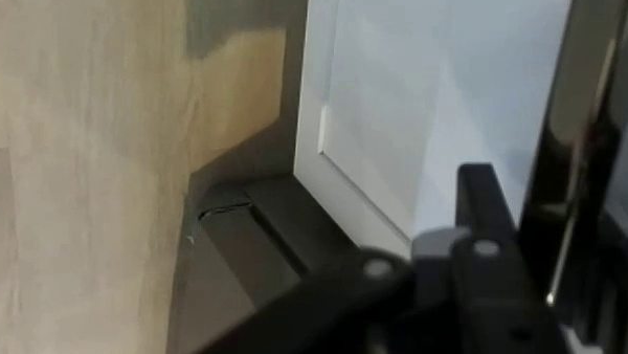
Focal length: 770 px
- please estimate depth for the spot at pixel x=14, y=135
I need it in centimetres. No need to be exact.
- Its depth is about 87 cm.
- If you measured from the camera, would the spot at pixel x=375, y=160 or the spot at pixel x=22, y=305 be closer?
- It's the spot at pixel x=375, y=160.
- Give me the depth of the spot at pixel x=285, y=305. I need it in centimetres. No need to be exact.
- Looks like 11 cm.
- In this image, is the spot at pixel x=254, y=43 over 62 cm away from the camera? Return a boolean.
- True
